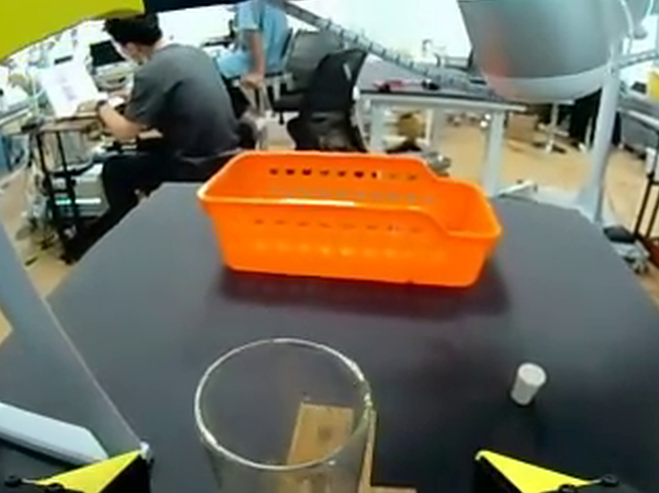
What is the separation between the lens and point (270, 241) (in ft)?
1.424

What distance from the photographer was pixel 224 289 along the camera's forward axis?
437 millimetres

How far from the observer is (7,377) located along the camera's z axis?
1.030 ft

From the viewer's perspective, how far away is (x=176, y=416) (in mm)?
294

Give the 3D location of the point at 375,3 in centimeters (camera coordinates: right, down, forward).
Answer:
(54.3, -279.3, 450.9)

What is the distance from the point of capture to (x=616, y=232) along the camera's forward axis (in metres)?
2.038

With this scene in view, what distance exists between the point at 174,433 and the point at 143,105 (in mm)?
1539

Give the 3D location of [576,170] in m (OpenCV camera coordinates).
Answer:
(2.176, -0.726, 3.471)

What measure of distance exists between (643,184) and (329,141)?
3182 millimetres

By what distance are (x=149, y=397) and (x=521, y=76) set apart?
1.147ft

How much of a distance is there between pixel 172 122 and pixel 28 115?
174.8cm

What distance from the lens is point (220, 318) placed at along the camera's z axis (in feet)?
1.297

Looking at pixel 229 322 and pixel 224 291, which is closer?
pixel 229 322

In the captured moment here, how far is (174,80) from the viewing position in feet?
4.987

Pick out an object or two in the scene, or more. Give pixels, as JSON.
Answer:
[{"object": "clear glass test tube", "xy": [287, 485]}]

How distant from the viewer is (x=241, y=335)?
375 mm

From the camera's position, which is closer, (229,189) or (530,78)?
(530,78)

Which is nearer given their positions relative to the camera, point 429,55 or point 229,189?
point 229,189
